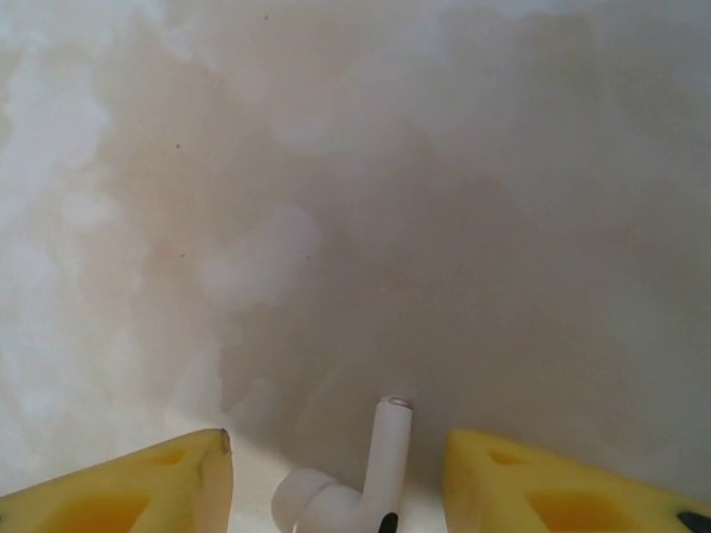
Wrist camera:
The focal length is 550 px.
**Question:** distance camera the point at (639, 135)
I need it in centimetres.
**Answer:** 8

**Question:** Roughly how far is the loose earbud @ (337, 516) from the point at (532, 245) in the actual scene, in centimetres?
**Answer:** 6

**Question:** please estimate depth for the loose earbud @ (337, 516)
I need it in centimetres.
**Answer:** 9

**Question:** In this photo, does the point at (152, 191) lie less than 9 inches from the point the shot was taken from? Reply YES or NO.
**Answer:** YES

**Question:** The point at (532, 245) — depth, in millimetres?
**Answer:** 89

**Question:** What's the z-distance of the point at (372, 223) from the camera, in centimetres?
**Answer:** 10

